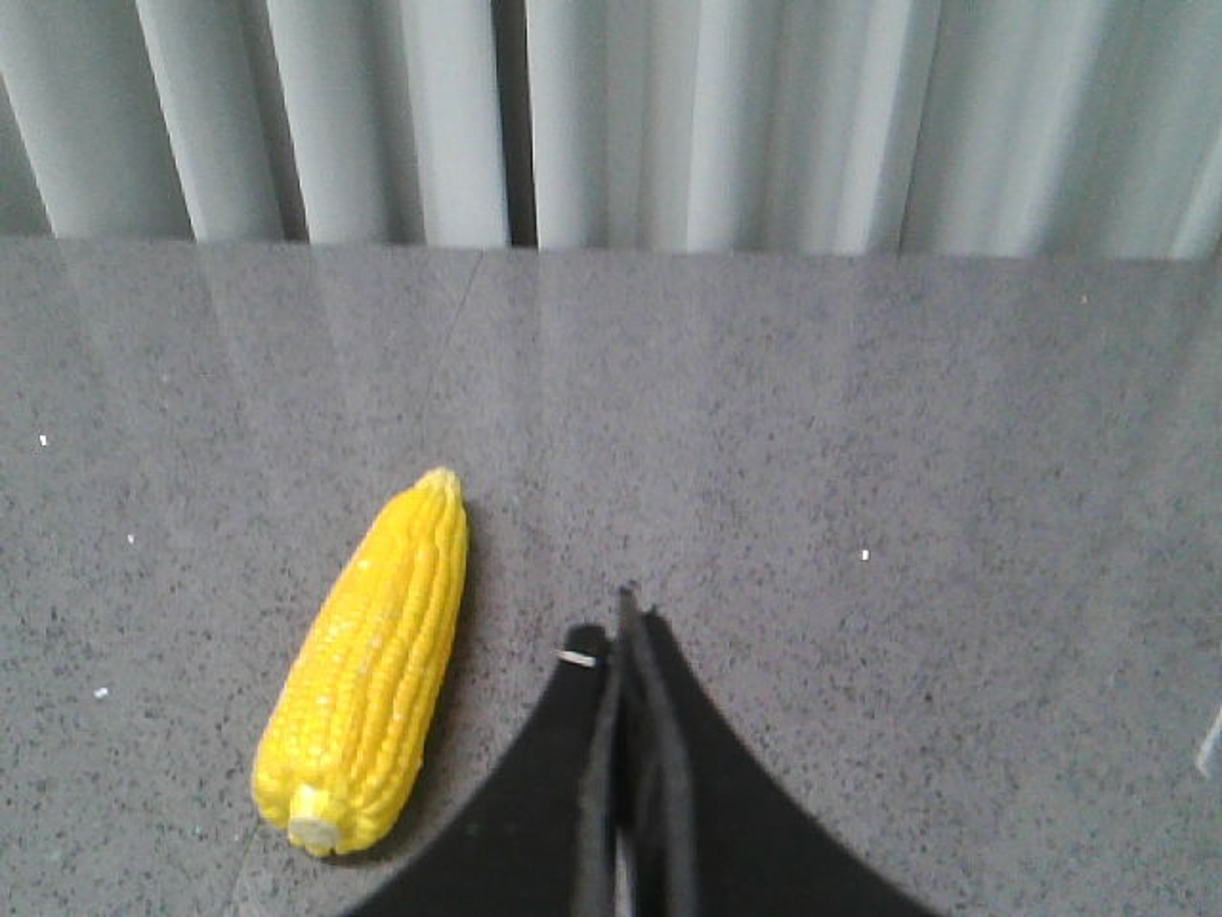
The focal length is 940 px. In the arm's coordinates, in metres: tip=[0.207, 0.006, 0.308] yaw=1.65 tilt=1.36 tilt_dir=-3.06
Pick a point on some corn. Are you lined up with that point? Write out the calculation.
Corn: pixel (340, 746)
Going straight down, the gripper lands: below the image
Gap right in the image ≈ -0.091 m
Gap up in the image ≈ 0.112 m
Image right, in the arm's axes = (cos(yaw), sin(yaw)) = (cos(1.65), sin(1.65)) = (-0.079, 0.997)
Image up, in the arm's axes = (-sin(yaw), cos(yaw)) = (-0.997, -0.079)
Move = gap right * image right + gap up * image up = -0.091 * (-0.079, 0.997) + 0.112 * (-0.997, -0.079) = (-0.104, -0.100) m
Goal = tip + move = (0.207, 0.006) + (-0.104, -0.100) = (0.103, -0.094) m
Distance to move = sqrt((-0.104)^2 + (-0.100)^2) = 0.144 m
Lined up (within 0.02 m)? 0.144 >= 0.02, so no
